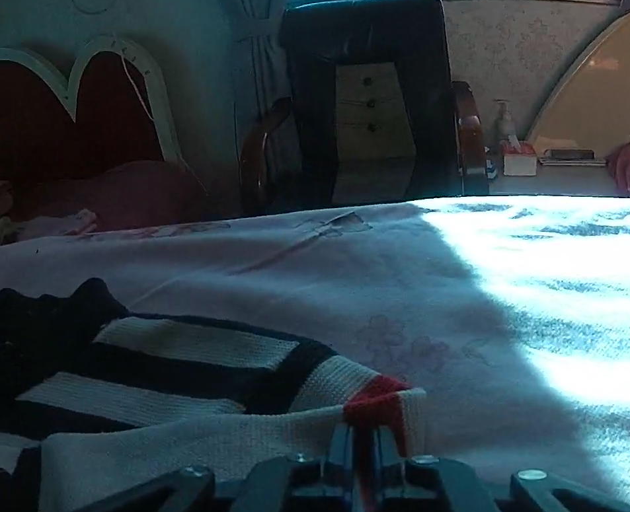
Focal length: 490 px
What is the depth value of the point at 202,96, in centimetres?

~154.1 cm

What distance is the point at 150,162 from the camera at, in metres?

~1.595 m

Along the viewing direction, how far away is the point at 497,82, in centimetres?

~132.8 cm

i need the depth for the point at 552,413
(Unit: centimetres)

~15.6 cm

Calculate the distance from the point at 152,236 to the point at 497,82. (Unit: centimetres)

~128.2 cm

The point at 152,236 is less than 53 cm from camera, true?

yes

